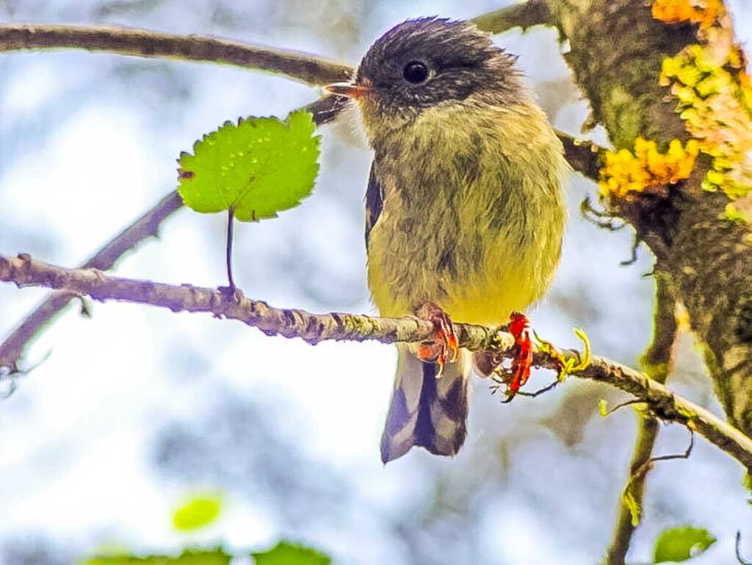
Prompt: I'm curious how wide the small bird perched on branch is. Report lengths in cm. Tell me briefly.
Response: About 4.9cm, judging by the image.

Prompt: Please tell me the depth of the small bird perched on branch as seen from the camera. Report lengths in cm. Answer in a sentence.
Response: The camera is 35.6cm from the small bird perched on branch.

